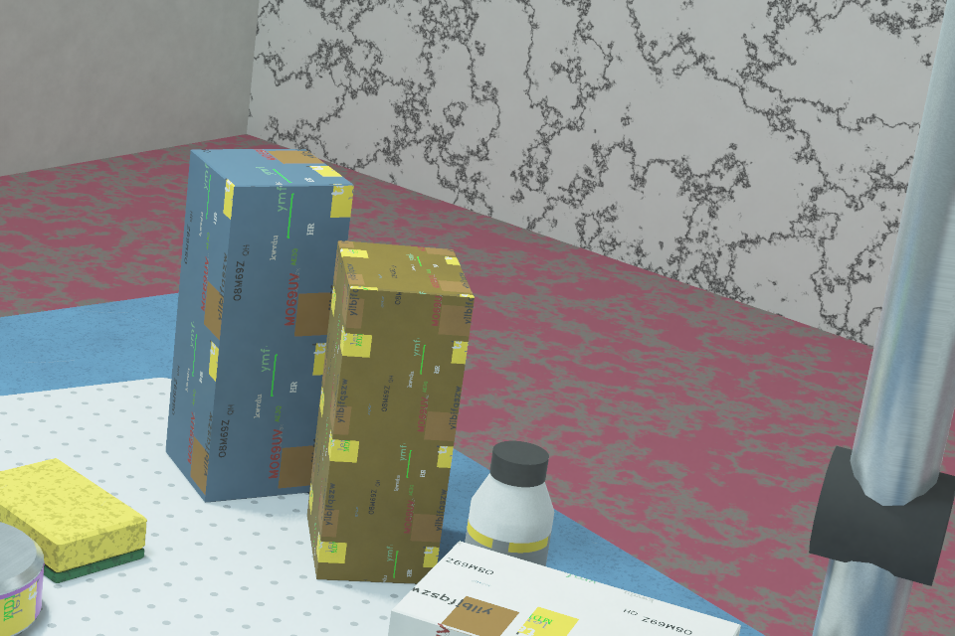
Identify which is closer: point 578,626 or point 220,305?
point 578,626

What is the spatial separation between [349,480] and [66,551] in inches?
6.12

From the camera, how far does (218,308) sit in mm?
1070

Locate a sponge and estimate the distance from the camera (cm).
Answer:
(71, 520), 100.7 cm

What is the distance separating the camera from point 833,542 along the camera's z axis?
84.4cm

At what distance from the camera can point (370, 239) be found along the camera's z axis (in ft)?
14.704

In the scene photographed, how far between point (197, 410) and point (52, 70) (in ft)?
12.009

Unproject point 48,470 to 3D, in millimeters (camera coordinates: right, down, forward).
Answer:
(-245, 87, 1061)

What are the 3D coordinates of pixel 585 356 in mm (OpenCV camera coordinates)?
(228, 81, 3922)

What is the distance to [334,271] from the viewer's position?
1.054 m

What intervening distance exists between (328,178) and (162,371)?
0.277 metres

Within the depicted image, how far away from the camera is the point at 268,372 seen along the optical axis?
109.3 centimetres

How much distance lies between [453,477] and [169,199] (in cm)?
348.9

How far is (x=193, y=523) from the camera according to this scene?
1.080 meters

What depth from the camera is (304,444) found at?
1.124m

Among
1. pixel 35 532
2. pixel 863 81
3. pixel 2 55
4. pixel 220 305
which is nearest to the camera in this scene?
pixel 35 532

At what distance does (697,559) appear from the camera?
10.106 feet
